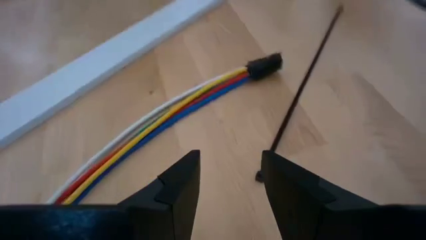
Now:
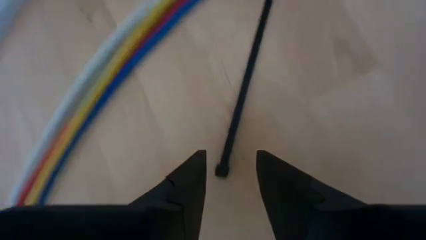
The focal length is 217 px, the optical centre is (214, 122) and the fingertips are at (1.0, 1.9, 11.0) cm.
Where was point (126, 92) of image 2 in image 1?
[161, 142]
